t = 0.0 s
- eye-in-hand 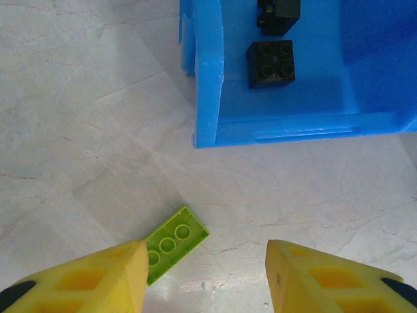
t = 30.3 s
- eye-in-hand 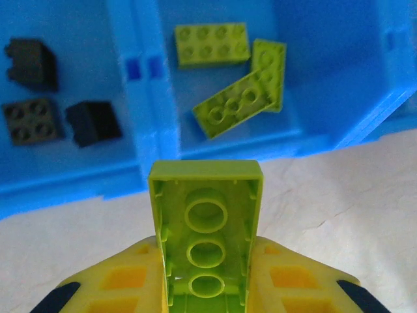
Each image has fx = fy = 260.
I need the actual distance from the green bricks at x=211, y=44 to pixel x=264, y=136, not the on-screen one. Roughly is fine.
About 97 millimetres

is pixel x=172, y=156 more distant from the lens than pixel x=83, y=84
No

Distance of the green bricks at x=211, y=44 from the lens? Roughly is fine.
About 220 millimetres

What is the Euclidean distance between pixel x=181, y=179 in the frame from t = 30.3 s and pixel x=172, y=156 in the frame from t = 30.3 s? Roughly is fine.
About 75 millimetres

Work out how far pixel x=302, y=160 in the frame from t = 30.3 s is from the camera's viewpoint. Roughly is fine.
About 268 millimetres

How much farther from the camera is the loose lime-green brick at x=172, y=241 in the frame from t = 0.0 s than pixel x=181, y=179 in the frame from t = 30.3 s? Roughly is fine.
134 millimetres

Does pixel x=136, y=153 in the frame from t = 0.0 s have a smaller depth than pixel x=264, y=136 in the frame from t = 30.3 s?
Yes

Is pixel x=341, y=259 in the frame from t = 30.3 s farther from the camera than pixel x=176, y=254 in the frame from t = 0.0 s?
Yes

